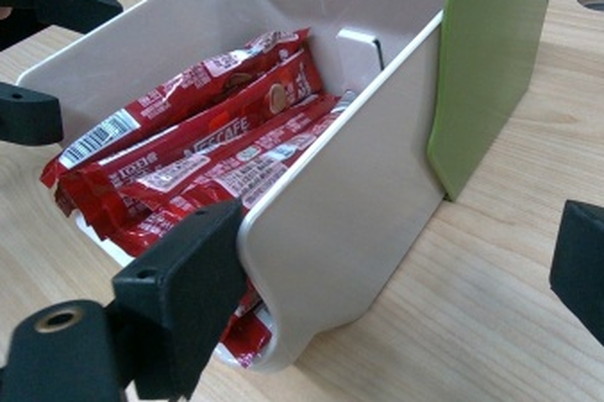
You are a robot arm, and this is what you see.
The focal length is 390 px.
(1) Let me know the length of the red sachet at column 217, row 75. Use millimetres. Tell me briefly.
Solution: 142 millimeters end to end.
